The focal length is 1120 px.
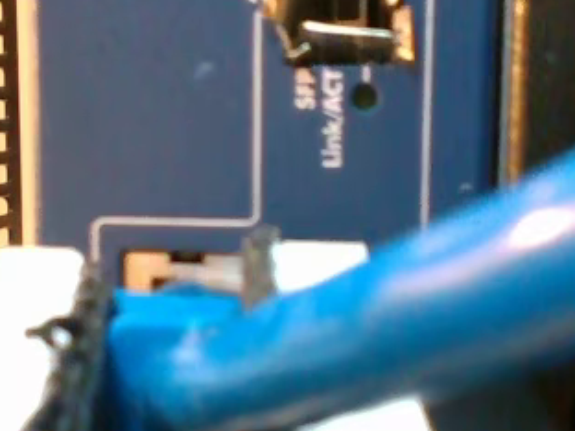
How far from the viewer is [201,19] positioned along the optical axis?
0.110m

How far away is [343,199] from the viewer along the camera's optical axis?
110 mm

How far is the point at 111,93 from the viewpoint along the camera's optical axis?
0.365 ft

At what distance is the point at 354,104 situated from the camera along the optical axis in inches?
4.30

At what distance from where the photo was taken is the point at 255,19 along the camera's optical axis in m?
0.109

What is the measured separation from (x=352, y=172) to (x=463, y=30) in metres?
0.017

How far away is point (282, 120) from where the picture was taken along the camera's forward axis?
0.110 meters

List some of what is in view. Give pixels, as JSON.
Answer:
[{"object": "cable", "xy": [489, 291]}]

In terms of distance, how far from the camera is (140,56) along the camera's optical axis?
110 mm

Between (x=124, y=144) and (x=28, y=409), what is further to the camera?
(x=124, y=144)

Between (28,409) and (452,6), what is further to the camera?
(452,6)

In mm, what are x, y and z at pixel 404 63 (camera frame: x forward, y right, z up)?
(108, 11, 14)

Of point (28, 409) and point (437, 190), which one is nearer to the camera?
point (28, 409)

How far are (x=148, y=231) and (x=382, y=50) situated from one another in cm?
2.9

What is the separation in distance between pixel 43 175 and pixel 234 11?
25 millimetres

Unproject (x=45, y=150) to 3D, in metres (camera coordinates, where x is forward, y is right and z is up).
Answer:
(0.112, -0.024, 0.007)

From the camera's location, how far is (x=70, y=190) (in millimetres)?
113
